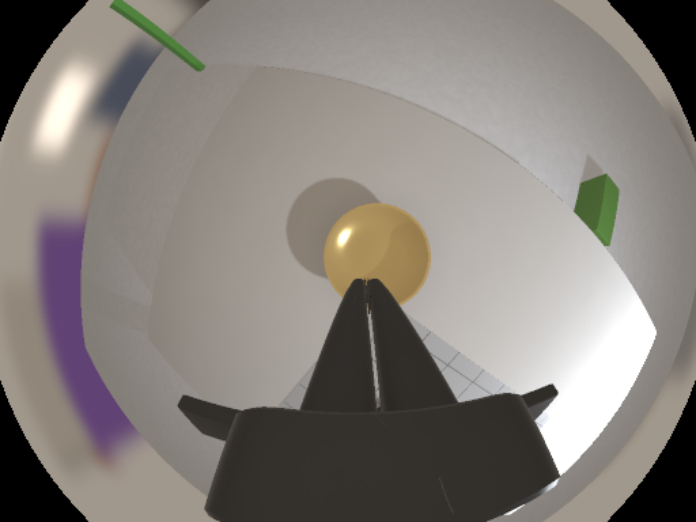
For this frame, decide whether the end effector is aligned with the bowl located at (378, 250) to within 0.042 meters.
Yes
Is the tool tip left of point (462, 317)?
Yes
You're trying to reach point (496, 369). Move left or right? Tell me briefly.
It's right for point (496, 369).
